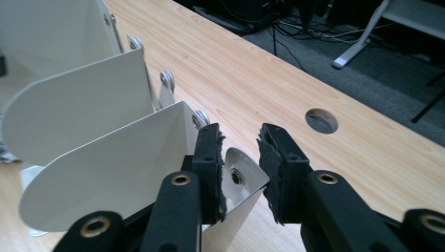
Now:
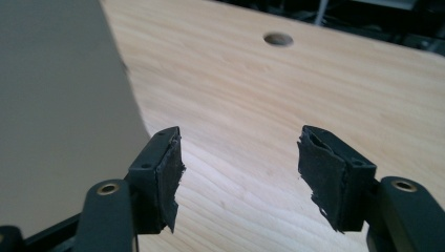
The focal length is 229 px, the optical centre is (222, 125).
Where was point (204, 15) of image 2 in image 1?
[244, 65]
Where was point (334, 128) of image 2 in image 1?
out of view
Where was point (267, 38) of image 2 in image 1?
[309, 114]
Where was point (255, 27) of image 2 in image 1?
[298, 96]
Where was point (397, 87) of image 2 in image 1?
out of view
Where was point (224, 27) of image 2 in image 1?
[263, 90]
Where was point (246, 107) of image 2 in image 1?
[271, 226]
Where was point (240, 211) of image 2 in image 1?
out of view
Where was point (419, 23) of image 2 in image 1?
out of view
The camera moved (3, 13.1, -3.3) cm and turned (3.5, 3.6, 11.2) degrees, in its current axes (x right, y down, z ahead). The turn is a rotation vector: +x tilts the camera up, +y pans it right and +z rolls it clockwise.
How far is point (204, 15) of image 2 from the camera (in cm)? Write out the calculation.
Match in image 1: (244, 65)
Lens distortion: small
With the camera's turn undone = (244, 65) rotated by (-3.5, -3.6, -11.2) degrees = (219, 78)
Parallax in y = 78 − 15 = 63 px
Pixels from centre = 78 − 125 = -47 px
Depth = (focal length × move down − pixels from centre × move ahead) ÷ parallax = (229 × 13.1 − (-47) × (-3.3)) ÷ 63 = (2999.9 − 155.1) ÷ 63 = 2844.8 ÷ 63 = 45.2 cm
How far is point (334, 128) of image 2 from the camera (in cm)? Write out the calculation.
Match in image 1: out of view, so can't triangulate
Depth by eye ≈ 24.9 cm
